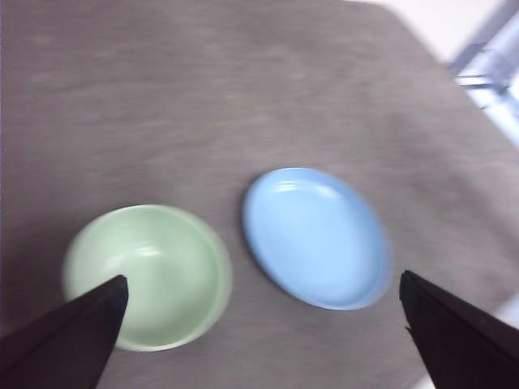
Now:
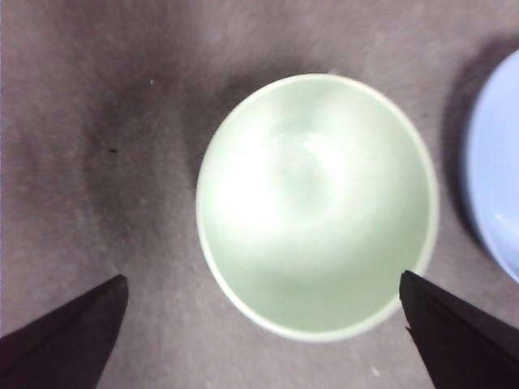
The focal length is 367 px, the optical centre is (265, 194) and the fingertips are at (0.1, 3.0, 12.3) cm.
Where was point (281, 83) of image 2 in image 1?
[115, 212]
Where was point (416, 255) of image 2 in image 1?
[214, 297]
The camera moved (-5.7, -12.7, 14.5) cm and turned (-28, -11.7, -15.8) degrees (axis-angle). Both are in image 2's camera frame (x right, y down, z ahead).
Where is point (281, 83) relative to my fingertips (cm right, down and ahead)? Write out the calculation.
Same point in image 1: (115, 212)
Lens distortion: small
With the camera's turn undone = (115, 212) rotated by (28, 11.7, 15.8) degrees = (211, -8)
Parallax in y = -8 - 83 = -91 px
Pixels from centre = -8 - 194 = -202 px
Depth = (focal length * move down - pixels from centre * move ahead) / parallax = (367 * (-12.7) - (-202) * 14.5) / (-91) = (-4660.9 - (-2929)) / (-91) = -1731.9 / (-91) = 19.0 cm
Right of the camera = (x - centre x) * depth / focal length = (281 - 265) * 19.0 / 367 = 0.8 cm
Down from the camera = (y - centre y) * depth / focal length = (83 - 194) * 19.0 / 367 = -5.7 cm
From the fingertips = (right, down, depth) - fingertips = (0.8, -5.7, 19.0) - (0.1, 3.0, 12.3) = (0.7, -8.7, 6.7) cm
If I closed now, would that point be between the fingertips? no
